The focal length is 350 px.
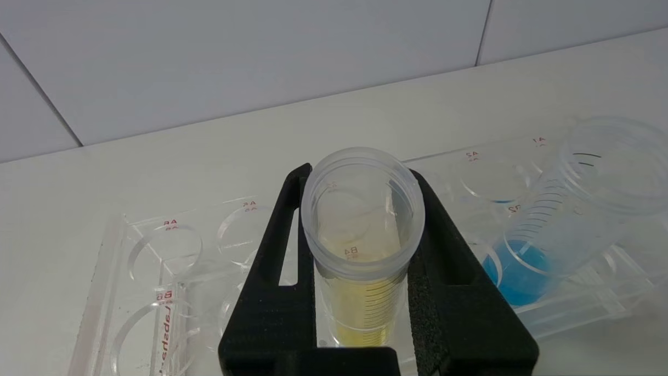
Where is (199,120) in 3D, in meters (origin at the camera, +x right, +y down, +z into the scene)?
(-0.129, -0.065, 0.336)

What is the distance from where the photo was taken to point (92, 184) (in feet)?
0.953

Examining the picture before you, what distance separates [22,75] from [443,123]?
34.8 cm

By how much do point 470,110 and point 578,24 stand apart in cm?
15.4

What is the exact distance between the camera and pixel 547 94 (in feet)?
1.084

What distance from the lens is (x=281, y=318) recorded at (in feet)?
0.232

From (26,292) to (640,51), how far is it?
0.572 metres

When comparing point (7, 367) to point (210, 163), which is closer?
point (7, 367)

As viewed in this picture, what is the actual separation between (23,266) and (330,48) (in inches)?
11.38

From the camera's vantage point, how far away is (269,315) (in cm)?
7.1

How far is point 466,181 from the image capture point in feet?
0.866

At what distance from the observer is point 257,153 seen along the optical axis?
0.303 meters

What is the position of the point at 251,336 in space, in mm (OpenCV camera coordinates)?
(-16, 28, 67)

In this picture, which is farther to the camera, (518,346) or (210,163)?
(210,163)

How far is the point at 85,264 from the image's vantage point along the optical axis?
0.777 ft

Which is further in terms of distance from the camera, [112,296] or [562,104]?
[562,104]

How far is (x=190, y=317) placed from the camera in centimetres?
20.6

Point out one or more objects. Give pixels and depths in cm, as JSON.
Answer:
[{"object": "rack", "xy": [158, 279], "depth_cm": 22.5}]
